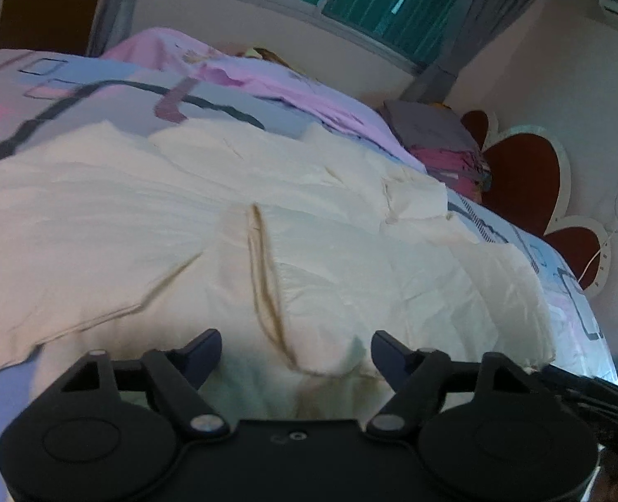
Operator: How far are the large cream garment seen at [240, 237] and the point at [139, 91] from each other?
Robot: About 281 mm
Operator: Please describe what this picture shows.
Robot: A black two-fingered gripper is positioned before a cream garment spread on a patterned bed, with folded fabrics, a curtained window and a rounded brown and white headboard in the background.
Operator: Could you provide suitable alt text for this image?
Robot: A black gripper faces a cream garment spread across a bed in a bedroom.
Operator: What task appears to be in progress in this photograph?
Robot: The gripper appears to be handling or preparing to fold a garment laid out on a bed.
